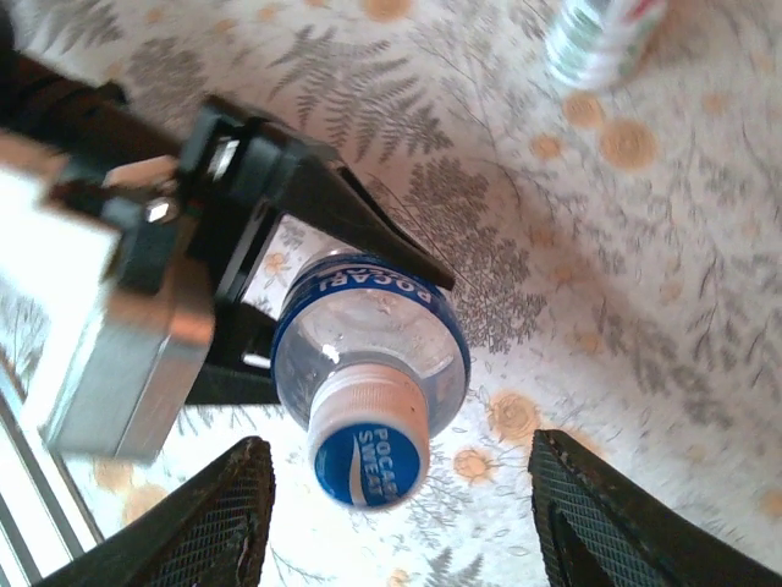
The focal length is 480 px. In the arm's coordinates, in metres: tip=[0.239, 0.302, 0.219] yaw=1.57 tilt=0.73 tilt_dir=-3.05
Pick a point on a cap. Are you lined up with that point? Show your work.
Cap: pixel (368, 439)
Where the gripper would land if lowered straight down: (406, 453)
Error right in the image ≈ -0.008 m
Error up in the image ≈ 0.003 m
Image right, in the arm's axes = (cos(yaw), sin(yaw)) = (cos(1.57), sin(1.57)) = (0.001, 1.000)
Image up, in the arm's axes = (-sin(yaw), cos(yaw)) = (-1.000, 0.001)
Move = error right × image right + error up × image up = -0.008 × (0.001, 1.000) + 0.003 × (-1.000, 0.001) = (-0.003, -0.008) m
New position = tip + move = (0.239, 0.302) + (-0.003, -0.008) = (0.236, 0.294) m
Distance to move = √((-0.003)² + (-0.008)²) = 0.009 m
Lined up (within 0.02 m)? 0.009 < 0.02, so yes
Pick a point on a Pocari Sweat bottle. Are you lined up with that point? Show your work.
Pocari Sweat bottle: pixel (370, 355)
Where the gripper would land if lowered straight down: (406, 453)
Error right in the image ≈ -0.011 m
Error up in the image ≈ 0.025 m
Image right, in the arm's axes = (cos(yaw), sin(yaw)) = (cos(1.57), sin(1.57)) = (0.001, 1.000)
Image up, in the arm's axes = (-sin(yaw), cos(yaw)) = (-1.000, 0.001)
Move = error right × image right + error up × image up = -0.011 × (0.001, 1.000) + 0.025 × (-1.000, 0.001) = (-0.025, -0.011) m
New position = tip + move = (0.239, 0.302) + (-0.025, -0.011) = (0.214, 0.291) m
Distance to move = √((-0.025)² + (-0.011)²) = 0.027 m
Lined up (within 0.02 m)? 0.027 ≥ 0.02, so no
